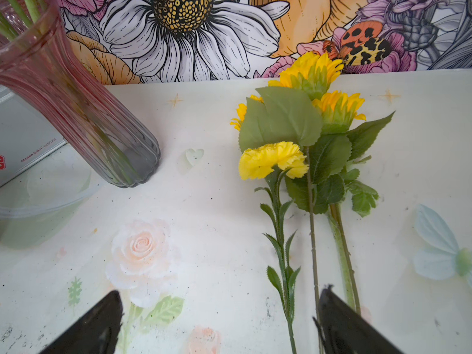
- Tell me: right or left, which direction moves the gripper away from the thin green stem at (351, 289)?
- Left
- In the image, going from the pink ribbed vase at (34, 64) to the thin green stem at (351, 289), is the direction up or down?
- Down
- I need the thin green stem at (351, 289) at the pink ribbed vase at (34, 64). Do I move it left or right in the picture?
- Left
